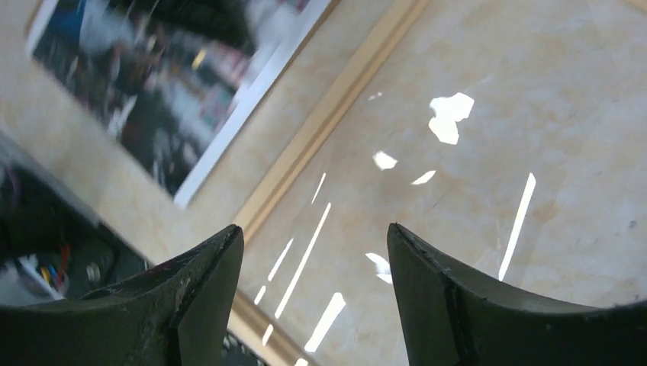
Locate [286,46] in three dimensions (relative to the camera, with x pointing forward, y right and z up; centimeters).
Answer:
(31.1, -3.5, 13.1)

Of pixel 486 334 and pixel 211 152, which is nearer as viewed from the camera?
pixel 486 334

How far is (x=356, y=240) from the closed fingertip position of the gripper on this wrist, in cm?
16.6

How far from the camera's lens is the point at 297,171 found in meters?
0.32

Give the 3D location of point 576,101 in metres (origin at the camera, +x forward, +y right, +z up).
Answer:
(0.253, 0.196, 0.065)

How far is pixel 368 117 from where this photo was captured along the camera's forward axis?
0.30 metres

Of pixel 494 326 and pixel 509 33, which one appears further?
pixel 509 33

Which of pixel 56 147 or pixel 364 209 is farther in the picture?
pixel 56 147

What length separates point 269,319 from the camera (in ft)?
1.11

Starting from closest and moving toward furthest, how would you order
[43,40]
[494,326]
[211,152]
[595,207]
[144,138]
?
[494,326] → [595,207] → [211,152] → [144,138] → [43,40]

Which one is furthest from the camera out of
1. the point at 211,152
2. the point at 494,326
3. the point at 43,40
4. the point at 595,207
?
the point at 43,40

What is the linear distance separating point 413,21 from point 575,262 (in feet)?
0.78

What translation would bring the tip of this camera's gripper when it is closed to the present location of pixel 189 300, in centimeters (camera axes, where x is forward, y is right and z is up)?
(-6.1, -3.2, -1.0)

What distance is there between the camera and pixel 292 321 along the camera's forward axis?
332 millimetres

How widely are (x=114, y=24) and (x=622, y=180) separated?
0.51 m

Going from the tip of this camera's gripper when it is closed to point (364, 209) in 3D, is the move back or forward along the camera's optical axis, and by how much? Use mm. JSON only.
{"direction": "forward", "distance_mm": 156}

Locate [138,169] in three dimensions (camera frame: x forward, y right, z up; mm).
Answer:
(369, -209, 18)

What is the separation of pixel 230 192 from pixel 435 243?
20.6 cm

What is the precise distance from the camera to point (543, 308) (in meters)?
0.06

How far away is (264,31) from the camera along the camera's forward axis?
12.45 inches

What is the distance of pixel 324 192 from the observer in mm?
314

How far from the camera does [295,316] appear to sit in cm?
33.1

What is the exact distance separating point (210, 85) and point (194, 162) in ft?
0.27

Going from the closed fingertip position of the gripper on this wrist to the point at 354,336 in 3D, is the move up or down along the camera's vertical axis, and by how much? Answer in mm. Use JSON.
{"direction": "down", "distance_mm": 125}

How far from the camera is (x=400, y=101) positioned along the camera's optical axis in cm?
28.9

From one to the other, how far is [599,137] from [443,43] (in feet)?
0.46

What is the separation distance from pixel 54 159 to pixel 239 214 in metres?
0.27
